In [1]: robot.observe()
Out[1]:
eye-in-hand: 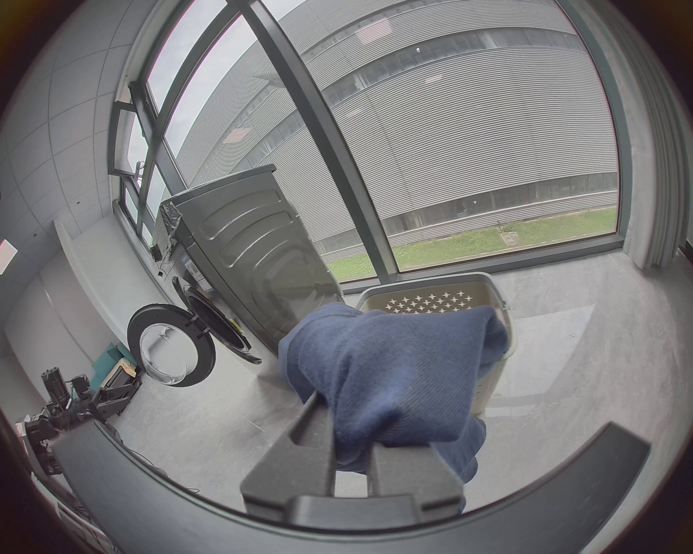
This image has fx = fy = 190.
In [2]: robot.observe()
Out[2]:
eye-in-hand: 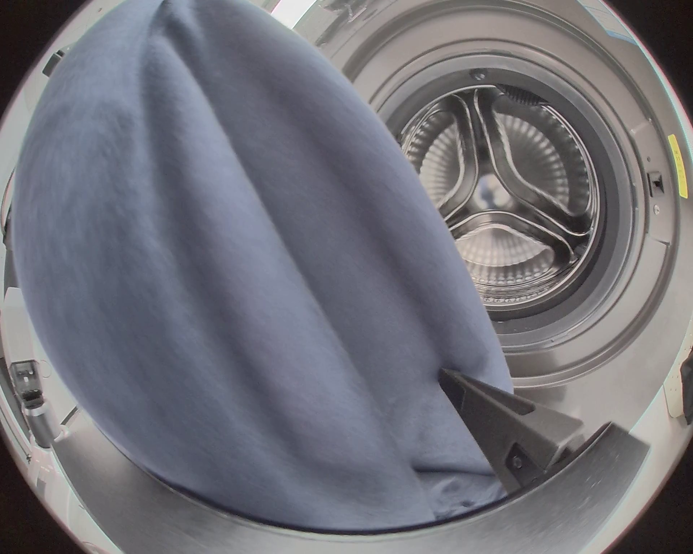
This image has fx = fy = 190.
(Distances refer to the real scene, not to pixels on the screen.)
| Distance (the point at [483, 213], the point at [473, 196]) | 4.5 cm |
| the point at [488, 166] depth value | 30.1 cm |
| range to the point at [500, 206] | 32.1 cm |
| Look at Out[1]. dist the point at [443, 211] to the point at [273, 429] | 127.3 cm |
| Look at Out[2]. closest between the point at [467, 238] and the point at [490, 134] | The point at [490, 134] |
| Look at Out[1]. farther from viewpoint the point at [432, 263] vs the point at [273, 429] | The point at [432, 263] |
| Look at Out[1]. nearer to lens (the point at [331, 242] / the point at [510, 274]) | The point at [510, 274] |
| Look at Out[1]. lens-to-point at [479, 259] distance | 88.3 cm |
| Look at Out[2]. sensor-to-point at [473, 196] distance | 35.4 cm |
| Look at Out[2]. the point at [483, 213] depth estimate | 35.6 cm |
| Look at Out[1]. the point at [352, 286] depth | 125.6 cm |
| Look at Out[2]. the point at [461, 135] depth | 31.8 cm |
